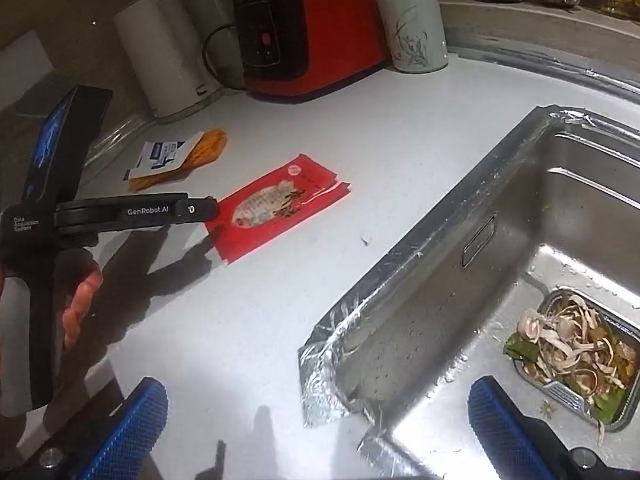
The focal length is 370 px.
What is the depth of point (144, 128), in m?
0.640
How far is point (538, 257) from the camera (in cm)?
41.2
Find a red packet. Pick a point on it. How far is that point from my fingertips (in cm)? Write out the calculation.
Where the fingertips would meet: at (320, 378), depth ≈ 12.9 cm
Red packet: at (296, 191), depth ≈ 30.5 cm
Ahead = object depth - fingertip depth = 30.5 - 12.9 = 17.6 cm
Right of the fingertips ≈ -1.9 cm
Down from the fingertips ≈ -11.0 cm
Distance = √(ahead² + right² + down²) = √(17.6² + (-1.9)² + (-11.0)²) = 20.8 cm
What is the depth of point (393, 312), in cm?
23.3
